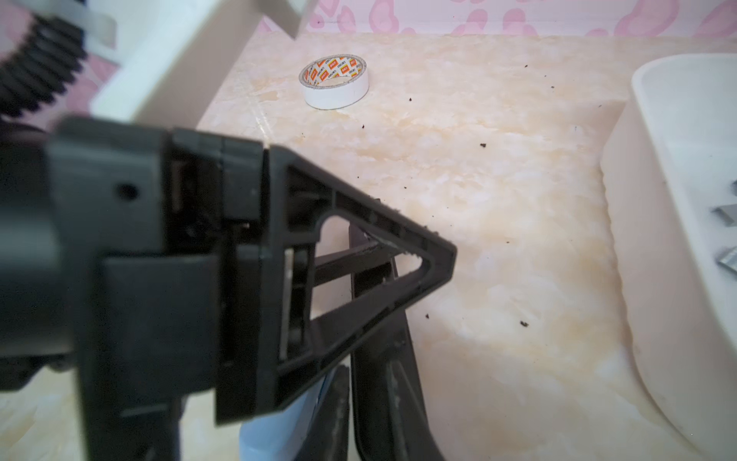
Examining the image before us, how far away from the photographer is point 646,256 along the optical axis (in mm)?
134

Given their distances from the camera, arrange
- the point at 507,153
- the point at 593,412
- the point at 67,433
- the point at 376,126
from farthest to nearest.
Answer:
the point at 376,126, the point at 507,153, the point at 67,433, the point at 593,412

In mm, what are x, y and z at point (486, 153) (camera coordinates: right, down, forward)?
(115, -69, 247)

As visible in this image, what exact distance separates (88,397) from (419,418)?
6.8cm

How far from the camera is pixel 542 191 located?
213mm

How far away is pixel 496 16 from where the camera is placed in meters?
0.407

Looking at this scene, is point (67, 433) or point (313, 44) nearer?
point (67, 433)

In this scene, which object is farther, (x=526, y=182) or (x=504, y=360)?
(x=526, y=182)

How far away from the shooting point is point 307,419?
4.78 inches

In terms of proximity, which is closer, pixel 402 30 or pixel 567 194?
pixel 567 194

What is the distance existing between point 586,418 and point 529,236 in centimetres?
10.6

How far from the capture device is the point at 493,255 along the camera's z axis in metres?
0.186

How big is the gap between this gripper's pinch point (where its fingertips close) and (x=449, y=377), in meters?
0.075

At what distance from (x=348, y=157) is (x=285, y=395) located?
0.759 feet

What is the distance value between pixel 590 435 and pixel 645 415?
0.098ft

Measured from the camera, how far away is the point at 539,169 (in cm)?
22.7

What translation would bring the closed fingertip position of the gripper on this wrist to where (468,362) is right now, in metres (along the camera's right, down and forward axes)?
(0.060, 0.021, 0.054)

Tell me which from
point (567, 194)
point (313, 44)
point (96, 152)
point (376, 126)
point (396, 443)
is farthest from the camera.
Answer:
point (313, 44)

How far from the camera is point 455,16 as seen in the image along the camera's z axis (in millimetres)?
427

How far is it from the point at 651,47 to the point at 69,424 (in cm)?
64.3

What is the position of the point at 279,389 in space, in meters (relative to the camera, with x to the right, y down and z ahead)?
(-0.023, 0.039, 0.067)

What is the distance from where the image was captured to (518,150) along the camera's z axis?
9.60 inches

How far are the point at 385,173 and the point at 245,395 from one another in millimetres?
214

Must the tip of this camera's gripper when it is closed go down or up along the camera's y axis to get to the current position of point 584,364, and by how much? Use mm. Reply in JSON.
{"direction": "down", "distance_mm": 18}

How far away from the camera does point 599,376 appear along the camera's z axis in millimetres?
138

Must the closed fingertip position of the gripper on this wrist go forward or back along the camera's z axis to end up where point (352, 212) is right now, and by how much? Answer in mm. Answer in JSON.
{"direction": "back", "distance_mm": 23}

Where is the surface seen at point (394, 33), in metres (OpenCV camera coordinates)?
(0.048, -0.320, 0.447)
